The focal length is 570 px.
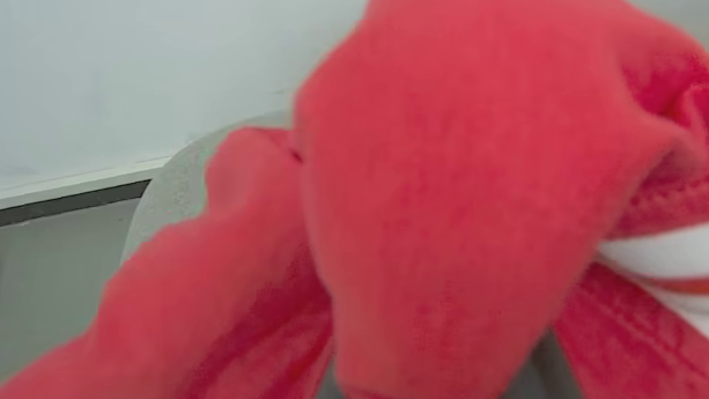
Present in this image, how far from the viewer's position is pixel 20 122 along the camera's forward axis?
742 millimetres

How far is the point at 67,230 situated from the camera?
89.6 cm

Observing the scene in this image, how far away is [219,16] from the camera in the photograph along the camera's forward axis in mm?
617

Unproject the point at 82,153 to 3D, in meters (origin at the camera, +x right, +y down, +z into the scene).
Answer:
(-0.355, -0.062, 0.795)

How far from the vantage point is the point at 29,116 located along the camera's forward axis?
733 millimetres

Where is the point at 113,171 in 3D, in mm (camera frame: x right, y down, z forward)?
(-329, -39, 830)

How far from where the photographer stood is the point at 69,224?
902mm

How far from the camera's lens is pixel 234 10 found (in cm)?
61.2

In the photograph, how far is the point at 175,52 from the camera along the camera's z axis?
2.154 feet

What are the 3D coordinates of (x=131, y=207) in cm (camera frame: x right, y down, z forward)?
(-32.4, 1.1, 88.2)

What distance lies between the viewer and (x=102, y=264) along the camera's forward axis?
842 mm

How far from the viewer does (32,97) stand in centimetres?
70.6
